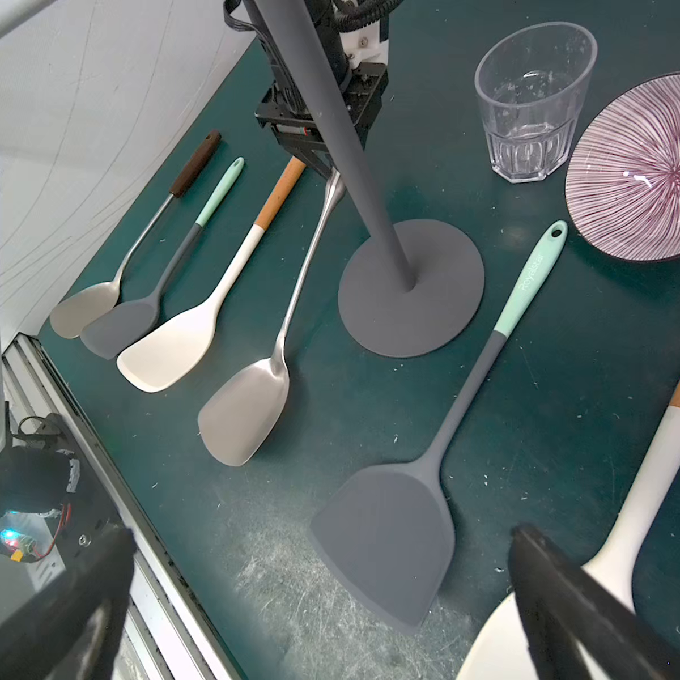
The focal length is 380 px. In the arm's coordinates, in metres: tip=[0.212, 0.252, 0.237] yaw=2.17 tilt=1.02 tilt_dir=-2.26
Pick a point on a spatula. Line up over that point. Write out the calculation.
Spatula: at (384, 527)
Spot straight below the gripper: (443, 555)
Gap right in the picture ≈ -0.038 m
Gap up in the picture ≈ 0.017 m
Picture right, in the arm's axes = (cos(yaw), sin(yaw)) = (cos(2.17), sin(2.17)) = (-0.564, 0.826)
Picture up, in the arm's axes = (-sin(yaw), cos(yaw)) = (-0.826, -0.564)
Move = gap right × picture right + gap up × picture up = -0.038 × (-0.564, 0.826) + 0.017 × (-0.826, -0.564) = (0.007, -0.041) m
Goal = tip + move = (0.212, 0.252) + (0.007, -0.041) = (0.219, 0.211) m
Length of the move = √(0.007² + (-0.041)²) = 0.042 m
Already lined up (within 0.02 m)? 0.042 ≥ 0.02, so no
